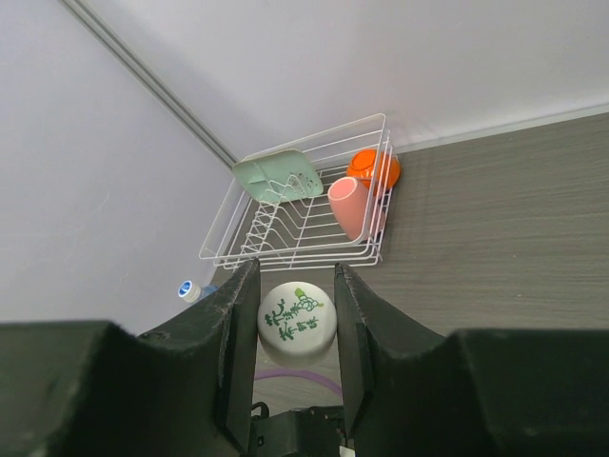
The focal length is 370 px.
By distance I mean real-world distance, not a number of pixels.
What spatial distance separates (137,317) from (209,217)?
0.32m

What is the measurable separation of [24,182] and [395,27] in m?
0.73

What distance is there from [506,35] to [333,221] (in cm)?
44.0

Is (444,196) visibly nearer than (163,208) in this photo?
Yes

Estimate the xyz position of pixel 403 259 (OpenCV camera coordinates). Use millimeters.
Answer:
(171, 55, 650)

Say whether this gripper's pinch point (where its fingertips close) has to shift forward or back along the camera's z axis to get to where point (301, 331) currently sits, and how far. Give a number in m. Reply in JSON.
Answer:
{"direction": "back", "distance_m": 0.021}

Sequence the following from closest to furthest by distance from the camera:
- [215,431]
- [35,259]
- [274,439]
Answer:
[215,431]
[274,439]
[35,259]

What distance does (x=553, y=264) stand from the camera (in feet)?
1.67

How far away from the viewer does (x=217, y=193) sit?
3.458 ft

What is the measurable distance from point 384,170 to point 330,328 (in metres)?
0.63

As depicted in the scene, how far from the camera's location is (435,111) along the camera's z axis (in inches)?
29.04

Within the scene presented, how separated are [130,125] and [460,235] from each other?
0.75 metres

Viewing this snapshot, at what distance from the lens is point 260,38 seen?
0.73 meters

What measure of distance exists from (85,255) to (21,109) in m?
0.30

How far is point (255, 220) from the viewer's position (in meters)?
0.92

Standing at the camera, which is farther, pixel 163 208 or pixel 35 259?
pixel 163 208

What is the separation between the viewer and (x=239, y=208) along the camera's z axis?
1046 millimetres

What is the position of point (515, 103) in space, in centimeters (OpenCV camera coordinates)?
(37.7, -22.5, 66.5)

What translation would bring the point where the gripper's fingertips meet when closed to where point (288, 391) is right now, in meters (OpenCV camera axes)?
(-0.026, 0.258, 0.477)

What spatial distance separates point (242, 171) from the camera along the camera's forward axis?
35.44 inches

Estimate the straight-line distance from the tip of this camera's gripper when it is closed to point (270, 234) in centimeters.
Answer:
74.0

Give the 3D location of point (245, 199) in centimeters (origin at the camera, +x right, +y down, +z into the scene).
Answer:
(-17.9, -8.4, 109.9)

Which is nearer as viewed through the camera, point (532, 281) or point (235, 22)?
point (532, 281)

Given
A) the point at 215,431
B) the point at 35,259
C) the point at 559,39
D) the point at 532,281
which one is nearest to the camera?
the point at 215,431

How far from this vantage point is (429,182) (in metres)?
0.72

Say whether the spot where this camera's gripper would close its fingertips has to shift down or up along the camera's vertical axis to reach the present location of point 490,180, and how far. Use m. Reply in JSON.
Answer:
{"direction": "up", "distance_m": 0.101}

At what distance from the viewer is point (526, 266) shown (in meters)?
0.53
